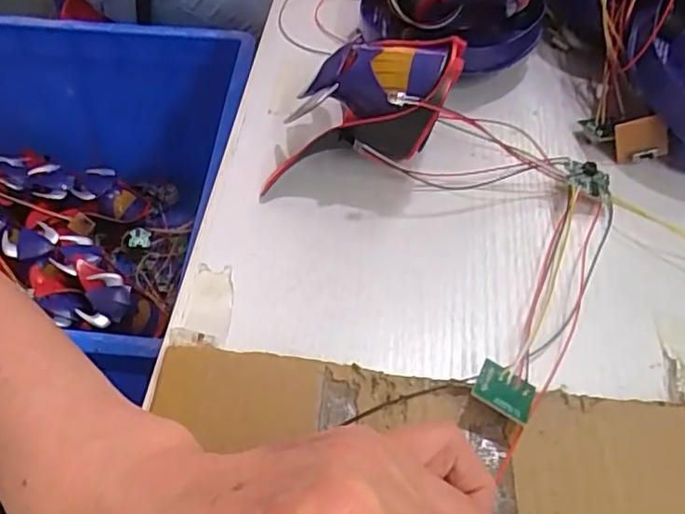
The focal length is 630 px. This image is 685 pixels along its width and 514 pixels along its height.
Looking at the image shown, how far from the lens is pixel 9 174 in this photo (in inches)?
29.31

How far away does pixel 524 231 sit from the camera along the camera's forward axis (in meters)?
0.316

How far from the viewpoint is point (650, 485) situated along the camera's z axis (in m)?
0.233

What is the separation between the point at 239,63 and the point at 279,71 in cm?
28.3

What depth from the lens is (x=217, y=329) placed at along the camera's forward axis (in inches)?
10.47

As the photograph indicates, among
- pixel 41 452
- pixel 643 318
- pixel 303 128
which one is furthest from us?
pixel 303 128

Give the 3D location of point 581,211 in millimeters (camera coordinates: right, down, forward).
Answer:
(118, -22, 324)

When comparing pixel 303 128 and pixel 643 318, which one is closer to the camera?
pixel 643 318

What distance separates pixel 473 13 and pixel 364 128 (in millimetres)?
124

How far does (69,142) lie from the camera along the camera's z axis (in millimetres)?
797

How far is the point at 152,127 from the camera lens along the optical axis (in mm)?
778

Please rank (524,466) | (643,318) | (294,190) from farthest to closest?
(294,190)
(643,318)
(524,466)

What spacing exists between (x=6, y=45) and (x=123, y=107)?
0.464 ft

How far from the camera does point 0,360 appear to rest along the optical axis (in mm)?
203

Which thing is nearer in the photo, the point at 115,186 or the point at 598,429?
the point at 598,429

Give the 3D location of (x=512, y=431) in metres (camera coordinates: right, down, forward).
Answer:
(0.063, 0.065, 0.238)

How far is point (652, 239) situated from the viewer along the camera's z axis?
1.042 feet

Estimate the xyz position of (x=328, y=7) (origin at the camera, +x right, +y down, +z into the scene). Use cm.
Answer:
(-1.1, -17.6, 45.0)

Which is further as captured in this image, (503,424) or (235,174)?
(235,174)

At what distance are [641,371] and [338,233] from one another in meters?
0.145

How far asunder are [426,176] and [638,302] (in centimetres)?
11.6

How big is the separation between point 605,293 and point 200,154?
608 mm

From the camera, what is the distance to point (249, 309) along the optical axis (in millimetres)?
276
